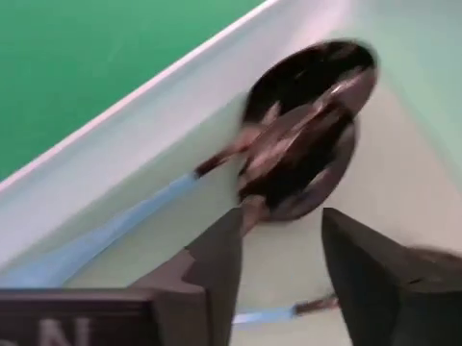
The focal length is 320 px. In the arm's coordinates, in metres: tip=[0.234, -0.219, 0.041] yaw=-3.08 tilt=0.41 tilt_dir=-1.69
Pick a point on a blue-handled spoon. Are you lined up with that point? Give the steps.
Blue-handled spoon: at (291, 126)
Going straight down, the gripper lands at: (281, 219)
Offset right in the image ≈ 0.002 m
Offset up in the image ≈ 0.036 m
Image right, in the arm's axes = (cos(yaw), sin(yaw)) = (cos(-3.08), sin(-3.08)) = (-0.998, -0.062)
Image up, in the arm's axes = (-sin(yaw), cos(yaw)) = (0.062, -0.998)
Move = offset right × image right + offset up × image up = 0.002 × (-0.998, -0.062) + 0.036 × (0.062, -0.998) = (0.000, -0.036) m
Goal = tip + move = (0.234, -0.219) + (0.000, -0.036) = (0.234, -0.255) m
Distance to move = √(0.000² + (-0.036)²) = 0.036 m
Lined up (within 0.02 m)? 0.036 ≥ 0.02, so no
